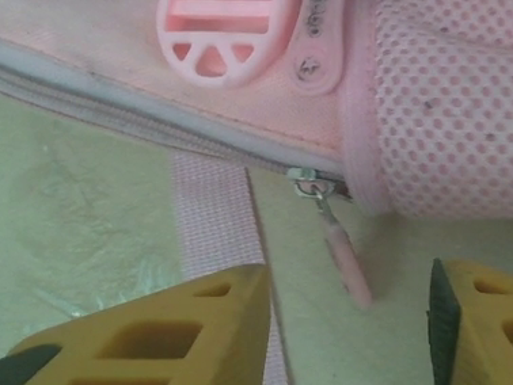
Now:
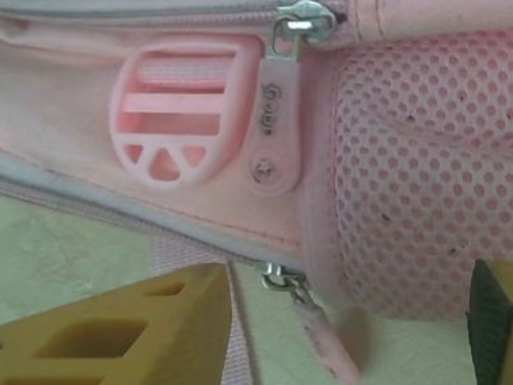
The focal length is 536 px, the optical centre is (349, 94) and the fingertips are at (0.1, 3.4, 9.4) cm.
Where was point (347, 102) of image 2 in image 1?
[386, 13]
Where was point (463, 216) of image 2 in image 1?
[500, 103]
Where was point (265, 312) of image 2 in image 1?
[285, 224]
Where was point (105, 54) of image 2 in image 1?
out of view
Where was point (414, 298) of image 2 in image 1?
[452, 184]
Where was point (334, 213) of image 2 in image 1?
[374, 111]
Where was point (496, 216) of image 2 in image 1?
out of view
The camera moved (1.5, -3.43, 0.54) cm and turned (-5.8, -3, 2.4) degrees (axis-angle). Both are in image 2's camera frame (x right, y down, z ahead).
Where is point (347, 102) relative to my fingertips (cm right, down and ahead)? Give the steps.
Same point in image 1: (386, 13)
Lens distortion: small
Corrected for the turn = (386, 13) rotated by (5.8, 3, -2.4) degrees = (411, -46)
Shift in y = -46 - 102 = -148 px
Pixels from centre = -46 - 94 = -140 px
Depth = (focal length * move down - pixels from centre * move ahead) / shift = (536 * (-3.43) - (-140) * 0.54) / (-148) = (-1838.48 - (-75.6)) / (-148) = -1762.88 / (-148) = 11.9 cm
Right of the camera = (x - centre x) * depth / focal length = (347 - 349) * 11.9 / 536 = 0.0 cm
Down from the camera = (y - centre y) * depth / focal length = (102 - 94) * 11.9 / 536 = 0.2 cm
From the fingertips = (right, down, depth) - fingertips = (0.0, 0.2, 11.9) - (0.1, 3.4, 9.4) = (-0.1, -3.2, 2.5) cm
Is that point where the fingertips would close? no
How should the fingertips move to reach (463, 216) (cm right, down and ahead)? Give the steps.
Same point in image 1: (500, 103)
Lens distortion: small
Corrected for the turn = (500, 103) rotated by (5.8, 3, -2.4) degrees = (531, 41)
Shift in y = 41 - 216 = -175 px
Pixels from centre = 41 - 94 = -53 px
Depth = (focal length * move down - pixels from centre * move ahead) / shift = (536 * (-3.43) - (-53) * 0.54) / (-175) = (-1838.48 - (-28.62)) / (-175) = -1809.86 / (-175) = 10.3 cm
Right of the camera = (x - centre x) * depth / focal length = (463 - 349) * 10.3 / 536 = 2.2 cm
Down from the camera = (y - centre y) * depth / focal length = (216 - 94) * 10.3 / 536 = 2.3 cm
From the fingertips = (right, down, depth) - fingertips = (2.2, 2.3, 10.3) - (0.1, 3.4, 9.4) = (2.1, -1.1, 0.9) cm
Is that point where the fingertips would close? maybe
